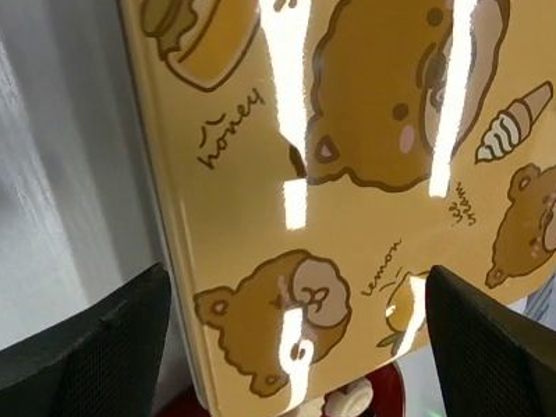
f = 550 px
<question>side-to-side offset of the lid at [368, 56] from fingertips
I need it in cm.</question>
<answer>2.1 right</answer>
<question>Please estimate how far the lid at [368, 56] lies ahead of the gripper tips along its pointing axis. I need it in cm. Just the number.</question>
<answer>5.7</answer>
